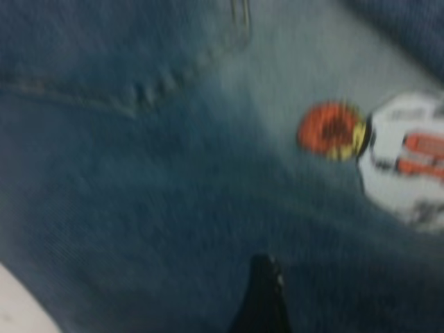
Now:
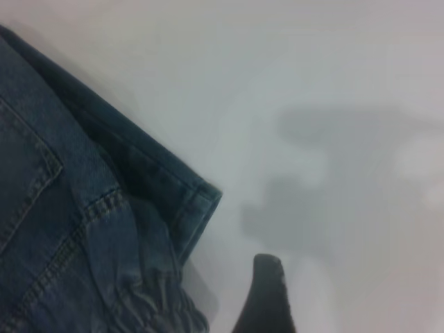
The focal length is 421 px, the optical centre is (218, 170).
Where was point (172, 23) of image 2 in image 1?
out of view
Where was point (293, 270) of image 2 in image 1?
out of view
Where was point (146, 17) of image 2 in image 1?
out of view
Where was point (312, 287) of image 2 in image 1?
out of view
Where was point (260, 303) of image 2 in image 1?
on the gripper
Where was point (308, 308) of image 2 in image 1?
out of view
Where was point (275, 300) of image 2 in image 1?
on the gripper
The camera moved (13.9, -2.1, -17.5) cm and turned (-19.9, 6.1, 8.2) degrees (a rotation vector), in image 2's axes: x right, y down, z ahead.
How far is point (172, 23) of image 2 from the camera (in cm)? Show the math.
Match in image 1: out of view, so can't triangulate
Depth ≈ 34.6 cm
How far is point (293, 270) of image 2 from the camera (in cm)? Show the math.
Match in image 1: out of view, so can't triangulate
Depth ≈ 33.0 cm
